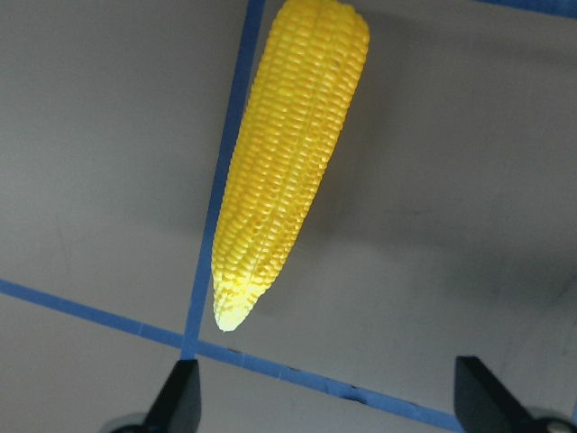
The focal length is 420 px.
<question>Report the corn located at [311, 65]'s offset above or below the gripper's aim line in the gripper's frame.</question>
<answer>up: 12.7 cm</answer>
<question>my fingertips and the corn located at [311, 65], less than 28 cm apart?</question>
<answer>yes</answer>
